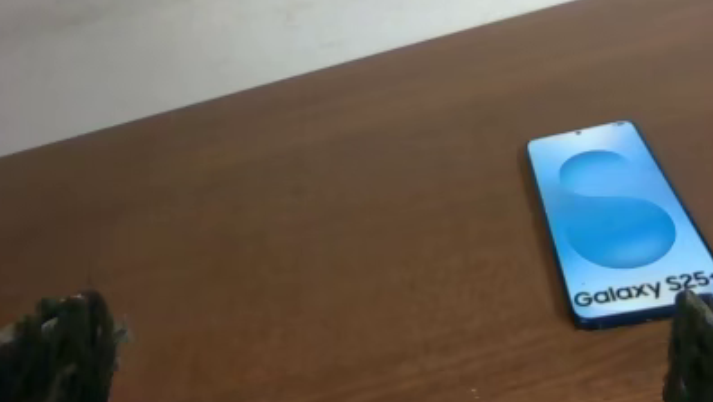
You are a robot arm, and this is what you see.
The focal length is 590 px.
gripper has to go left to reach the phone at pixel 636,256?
No.
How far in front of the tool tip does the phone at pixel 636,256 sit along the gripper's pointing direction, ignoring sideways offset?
Approximately 17.0 centimetres.
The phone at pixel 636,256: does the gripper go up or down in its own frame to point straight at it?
Down.
